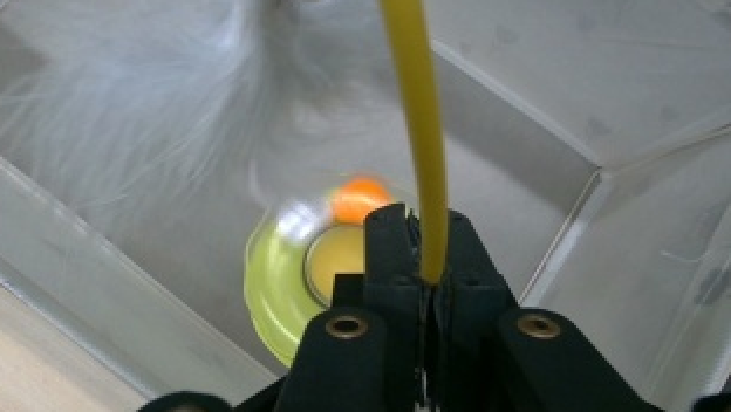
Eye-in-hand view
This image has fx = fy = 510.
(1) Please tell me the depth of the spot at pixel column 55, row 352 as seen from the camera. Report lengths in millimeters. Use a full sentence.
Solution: Seen from the camera, the spot at pixel column 55, row 352 lies at a depth of 345mm.
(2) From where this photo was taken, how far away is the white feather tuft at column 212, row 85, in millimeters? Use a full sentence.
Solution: Along the camera's viewing axis, the white feather tuft at column 212, row 85 is 384mm out.
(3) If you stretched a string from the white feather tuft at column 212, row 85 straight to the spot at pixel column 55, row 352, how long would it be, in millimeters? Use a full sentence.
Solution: The white feather tuft at column 212, row 85 and the spot at pixel column 55, row 352 sit about 218mm from each other.
